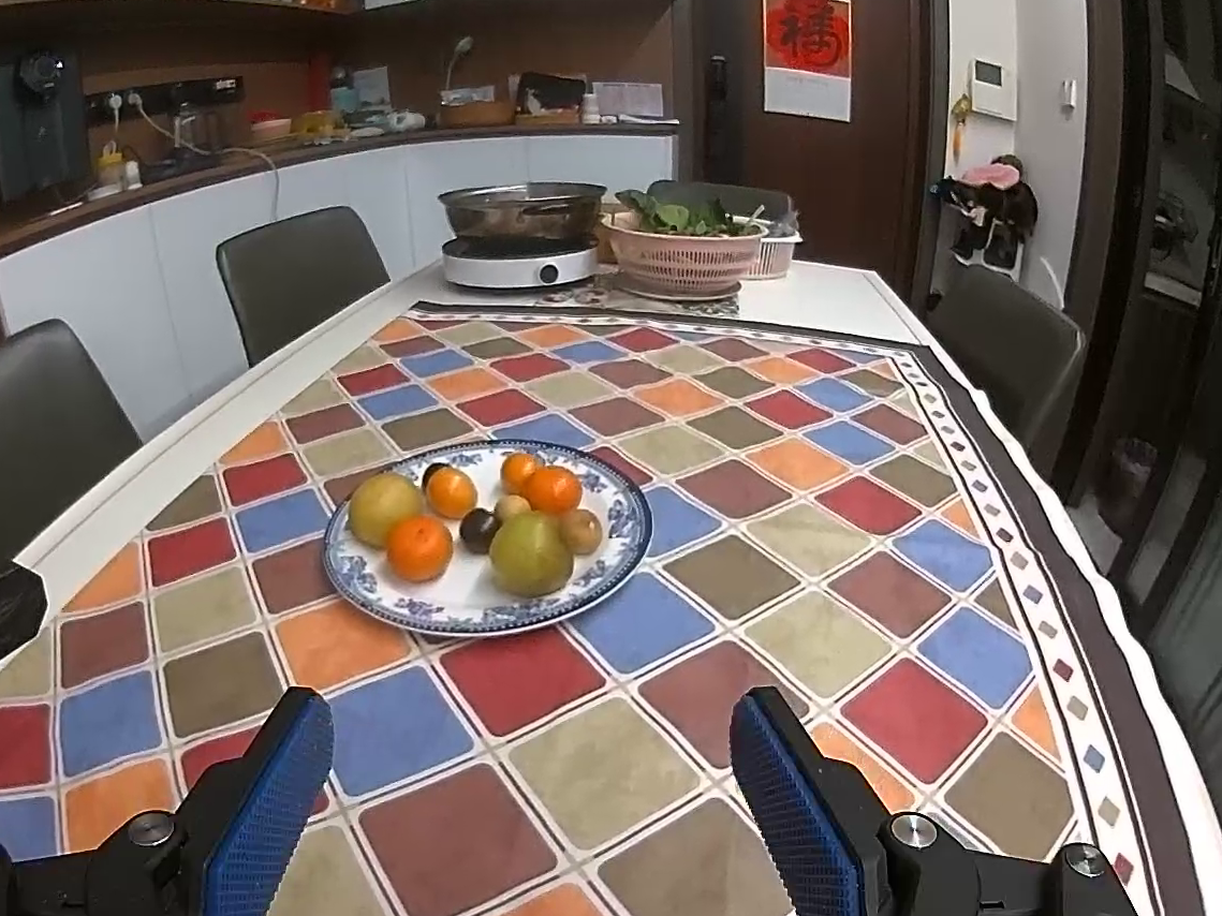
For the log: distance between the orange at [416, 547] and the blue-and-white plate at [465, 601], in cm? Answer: 4.3 cm
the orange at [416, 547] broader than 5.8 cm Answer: no
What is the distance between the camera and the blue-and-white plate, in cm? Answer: 38.8 cm
